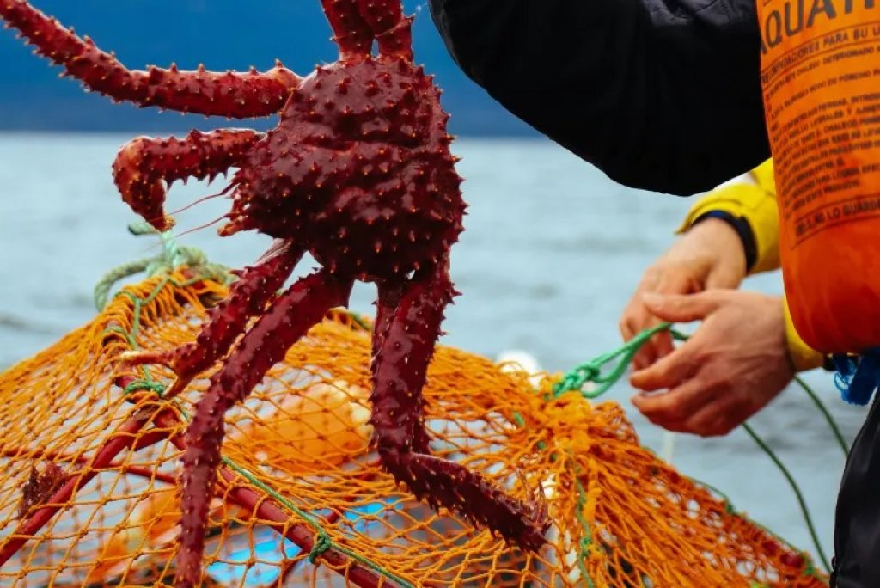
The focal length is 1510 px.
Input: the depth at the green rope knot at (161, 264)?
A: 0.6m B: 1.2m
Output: B
